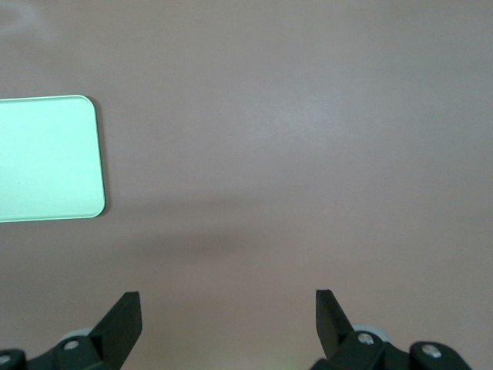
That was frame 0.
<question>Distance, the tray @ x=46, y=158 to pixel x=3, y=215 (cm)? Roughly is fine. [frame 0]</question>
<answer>I'd say 17 centimetres.</answer>
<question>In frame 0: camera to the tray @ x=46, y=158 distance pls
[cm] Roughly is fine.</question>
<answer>It's about 65 centimetres away.</answer>
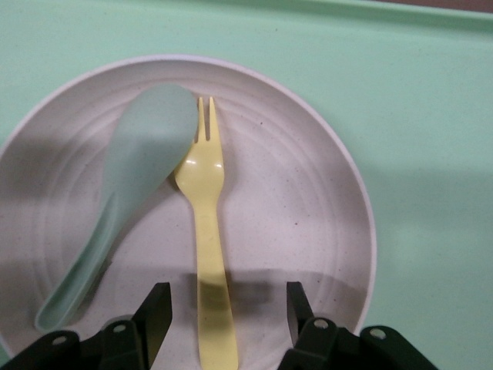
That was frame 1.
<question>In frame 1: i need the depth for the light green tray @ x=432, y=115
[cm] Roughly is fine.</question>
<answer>The camera is 17 centimetres from the light green tray @ x=432, y=115.</answer>
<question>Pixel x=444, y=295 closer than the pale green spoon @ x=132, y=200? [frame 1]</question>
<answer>no</answer>
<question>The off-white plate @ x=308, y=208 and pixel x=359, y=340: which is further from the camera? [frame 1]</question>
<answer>It would be the off-white plate @ x=308, y=208.</answer>
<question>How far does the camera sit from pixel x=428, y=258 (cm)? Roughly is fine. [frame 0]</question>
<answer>It's 67 centimetres away.</answer>
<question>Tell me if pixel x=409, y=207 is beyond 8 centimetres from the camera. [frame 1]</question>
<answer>yes</answer>
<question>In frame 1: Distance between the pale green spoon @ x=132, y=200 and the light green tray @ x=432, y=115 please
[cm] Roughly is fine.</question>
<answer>They're about 17 centimetres apart.</answer>
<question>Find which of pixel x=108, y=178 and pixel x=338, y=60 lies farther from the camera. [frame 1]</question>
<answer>It's pixel x=338, y=60.</answer>
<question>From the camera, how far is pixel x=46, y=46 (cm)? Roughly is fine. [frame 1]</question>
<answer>16 centimetres from the camera.</answer>
